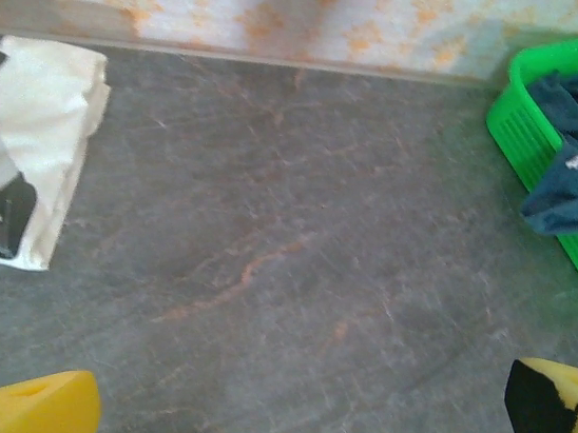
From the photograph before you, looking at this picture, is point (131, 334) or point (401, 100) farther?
point (401, 100)

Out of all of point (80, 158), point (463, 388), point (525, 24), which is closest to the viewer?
point (80, 158)

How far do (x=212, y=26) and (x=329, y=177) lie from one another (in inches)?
9.12

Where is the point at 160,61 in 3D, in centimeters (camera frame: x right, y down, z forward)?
(-15.0, -18.1, 48.9)

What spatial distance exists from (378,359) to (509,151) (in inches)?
14.40

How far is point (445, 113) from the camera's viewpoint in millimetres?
603

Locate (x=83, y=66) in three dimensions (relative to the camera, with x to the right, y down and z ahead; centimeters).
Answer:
(-19.3, -14.1, 39.4)

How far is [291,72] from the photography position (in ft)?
1.78

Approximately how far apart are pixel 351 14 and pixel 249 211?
0.28 m

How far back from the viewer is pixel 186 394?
0.36m

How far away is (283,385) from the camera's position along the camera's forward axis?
0.39m

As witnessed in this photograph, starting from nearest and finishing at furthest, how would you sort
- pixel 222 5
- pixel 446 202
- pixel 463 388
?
pixel 463 388, pixel 222 5, pixel 446 202

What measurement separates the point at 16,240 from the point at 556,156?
0.58 meters

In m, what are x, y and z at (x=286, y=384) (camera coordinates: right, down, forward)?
(-0.002, 0.158, 0.387)

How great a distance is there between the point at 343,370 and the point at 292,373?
0.174 ft

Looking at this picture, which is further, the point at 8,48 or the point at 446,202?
the point at 446,202

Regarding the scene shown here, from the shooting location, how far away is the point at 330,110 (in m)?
0.54

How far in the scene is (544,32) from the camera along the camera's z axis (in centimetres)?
59.6

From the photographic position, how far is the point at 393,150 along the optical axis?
0.54 m

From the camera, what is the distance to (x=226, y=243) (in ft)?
1.40

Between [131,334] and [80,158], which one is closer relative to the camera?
[131,334]

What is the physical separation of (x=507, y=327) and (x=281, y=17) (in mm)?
465

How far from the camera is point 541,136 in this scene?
1.705 ft
